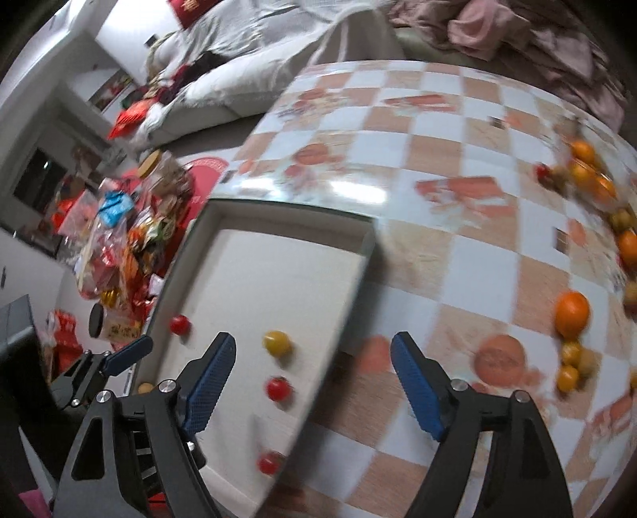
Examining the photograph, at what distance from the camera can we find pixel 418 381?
8.2 centimetres

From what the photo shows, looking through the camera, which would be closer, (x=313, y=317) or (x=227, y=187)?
(x=313, y=317)

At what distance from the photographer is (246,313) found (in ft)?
0.759

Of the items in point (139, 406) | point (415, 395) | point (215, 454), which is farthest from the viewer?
point (215, 454)

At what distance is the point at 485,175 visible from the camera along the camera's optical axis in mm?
193

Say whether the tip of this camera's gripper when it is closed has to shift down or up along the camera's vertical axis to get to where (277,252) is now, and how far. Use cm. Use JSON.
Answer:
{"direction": "up", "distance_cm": 5.6}

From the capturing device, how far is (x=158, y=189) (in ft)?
2.068

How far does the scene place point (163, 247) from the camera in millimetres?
539

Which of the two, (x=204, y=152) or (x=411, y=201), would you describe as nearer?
(x=411, y=201)

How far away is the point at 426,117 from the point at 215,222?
307mm

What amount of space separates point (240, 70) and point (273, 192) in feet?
3.815

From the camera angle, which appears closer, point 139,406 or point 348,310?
point 139,406

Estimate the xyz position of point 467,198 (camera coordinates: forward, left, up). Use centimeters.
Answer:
(19.3, -14.9, 7.0)

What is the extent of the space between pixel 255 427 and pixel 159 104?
7.424ft

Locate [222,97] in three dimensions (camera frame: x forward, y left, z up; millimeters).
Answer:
(1052, 507, 981)

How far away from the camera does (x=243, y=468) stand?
0.170m

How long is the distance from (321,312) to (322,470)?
140 millimetres

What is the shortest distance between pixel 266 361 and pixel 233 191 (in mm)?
229

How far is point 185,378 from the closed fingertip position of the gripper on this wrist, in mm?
71

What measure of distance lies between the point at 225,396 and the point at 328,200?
0.733 feet

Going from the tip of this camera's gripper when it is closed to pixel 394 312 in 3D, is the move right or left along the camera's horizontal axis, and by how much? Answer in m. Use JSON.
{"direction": "right", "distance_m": 0.064}

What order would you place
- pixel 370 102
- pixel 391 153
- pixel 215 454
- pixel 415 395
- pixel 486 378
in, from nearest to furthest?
1. pixel 415 395
2. pixel 486 378
3. pixel 215 454
4. pixel 391 153
5. pixel 370 102

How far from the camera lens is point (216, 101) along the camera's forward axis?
1.081m

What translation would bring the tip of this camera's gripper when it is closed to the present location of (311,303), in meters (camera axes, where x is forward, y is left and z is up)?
(0.083, 0.002, 0.009)

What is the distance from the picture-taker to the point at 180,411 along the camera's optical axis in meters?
0.064

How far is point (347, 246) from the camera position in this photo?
0.219 meters

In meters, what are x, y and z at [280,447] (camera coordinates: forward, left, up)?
(0.170, 0.027, -0.150)
